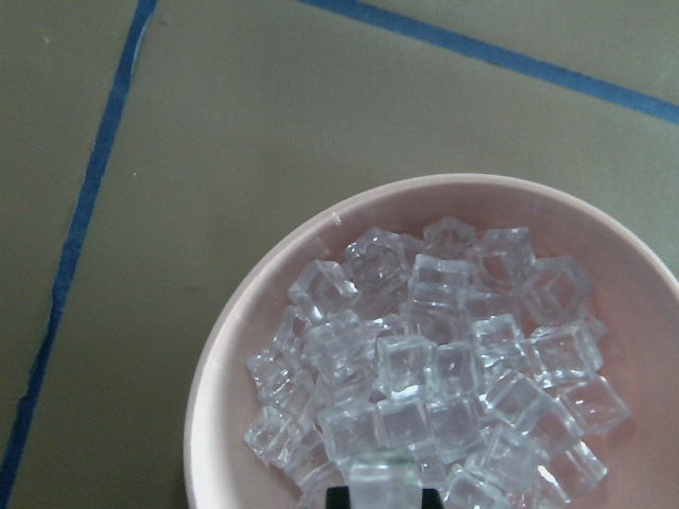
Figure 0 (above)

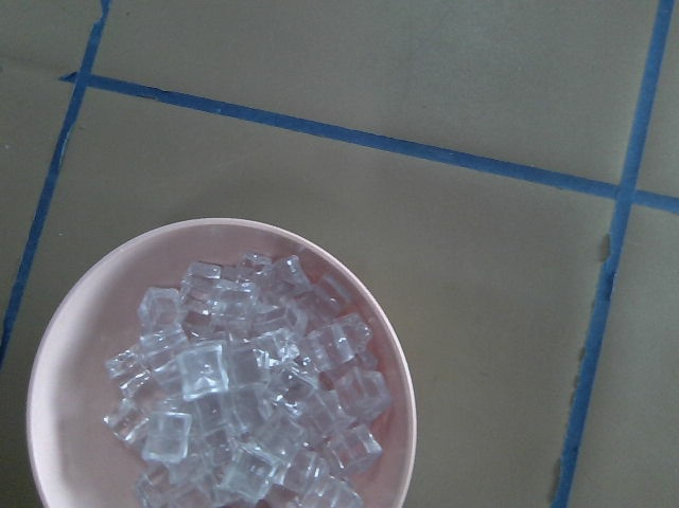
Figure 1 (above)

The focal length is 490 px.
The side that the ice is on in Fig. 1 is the left.
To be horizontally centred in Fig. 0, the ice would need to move left.
